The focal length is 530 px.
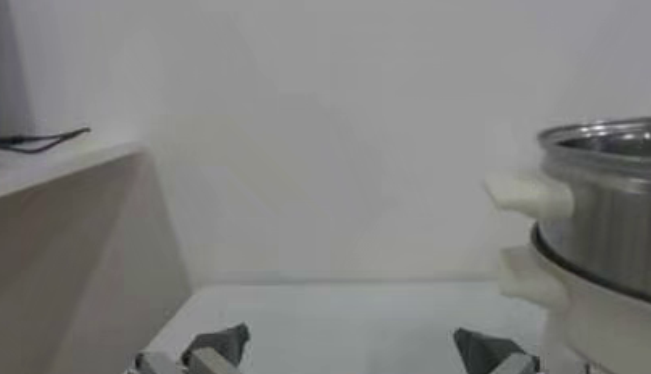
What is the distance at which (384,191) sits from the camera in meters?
0.687

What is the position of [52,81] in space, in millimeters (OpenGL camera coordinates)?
(-374, 144, -734)

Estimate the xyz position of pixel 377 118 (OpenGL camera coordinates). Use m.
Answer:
(0.067, 0.086, -0.674)

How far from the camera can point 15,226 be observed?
0.774 meters

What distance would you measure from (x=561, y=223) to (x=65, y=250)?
0.693 metres

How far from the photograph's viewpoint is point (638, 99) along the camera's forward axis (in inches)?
24.55

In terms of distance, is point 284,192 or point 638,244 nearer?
point 638,244

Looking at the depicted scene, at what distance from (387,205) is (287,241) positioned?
0.143m

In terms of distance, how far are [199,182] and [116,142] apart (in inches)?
4.57

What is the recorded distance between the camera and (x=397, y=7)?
2.131ft

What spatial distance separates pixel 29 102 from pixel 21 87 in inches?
0.88

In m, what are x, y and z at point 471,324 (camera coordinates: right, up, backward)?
(0.159, -0.150, -0.567)

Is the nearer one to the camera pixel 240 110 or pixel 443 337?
pixel 443 337

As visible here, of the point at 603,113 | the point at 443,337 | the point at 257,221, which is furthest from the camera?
the point at 257,221

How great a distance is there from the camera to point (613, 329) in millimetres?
290

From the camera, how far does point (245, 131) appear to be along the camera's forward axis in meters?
0.703

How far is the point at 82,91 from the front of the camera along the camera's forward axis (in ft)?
2.391

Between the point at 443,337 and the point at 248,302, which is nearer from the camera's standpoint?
the point at 443,337

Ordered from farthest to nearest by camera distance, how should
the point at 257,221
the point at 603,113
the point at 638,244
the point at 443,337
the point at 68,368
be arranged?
the point at 68,368 > the point at 257,221 > the point at 603,113 > the point at 443,337 > the point at 638,244

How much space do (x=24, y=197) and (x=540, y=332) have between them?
0.705 metres

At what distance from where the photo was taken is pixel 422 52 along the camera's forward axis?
2.144 feet

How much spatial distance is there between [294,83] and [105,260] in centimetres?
37.4

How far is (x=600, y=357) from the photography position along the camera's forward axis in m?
0.304
